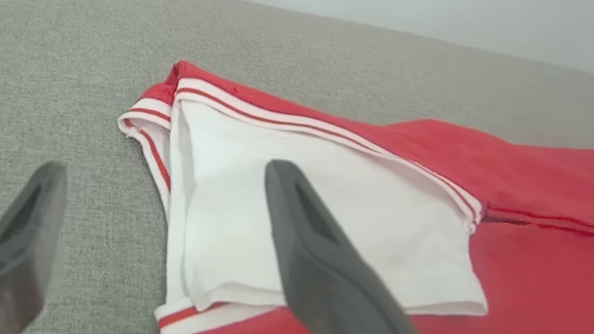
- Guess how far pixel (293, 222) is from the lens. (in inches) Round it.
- 4 inches
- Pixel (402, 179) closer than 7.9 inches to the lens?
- No
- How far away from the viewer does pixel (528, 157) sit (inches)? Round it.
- 14 inches
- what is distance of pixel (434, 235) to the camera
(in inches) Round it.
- 10 inches
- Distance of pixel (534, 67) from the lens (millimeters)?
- 600 millimeters
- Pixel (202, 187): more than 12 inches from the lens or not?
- No
